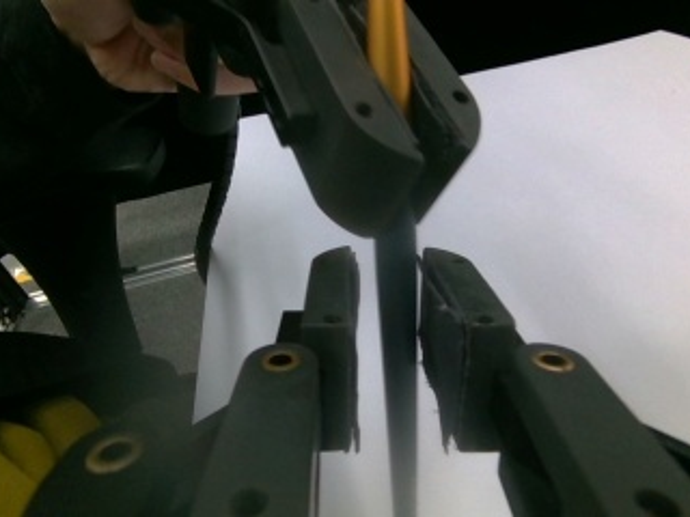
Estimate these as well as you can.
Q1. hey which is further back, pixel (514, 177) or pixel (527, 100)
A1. I think pixel (527, 100).

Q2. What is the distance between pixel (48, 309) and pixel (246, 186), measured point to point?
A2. Around 1.253 m, point to point.

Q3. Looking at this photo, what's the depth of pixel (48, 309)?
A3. Roughly 1.361 m from the viewpoint.

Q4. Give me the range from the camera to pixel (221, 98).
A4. Close to 0.198 m.

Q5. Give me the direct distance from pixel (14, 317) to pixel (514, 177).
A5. I get 1.402 m.

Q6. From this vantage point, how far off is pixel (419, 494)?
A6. About 0.190 m from the camera.

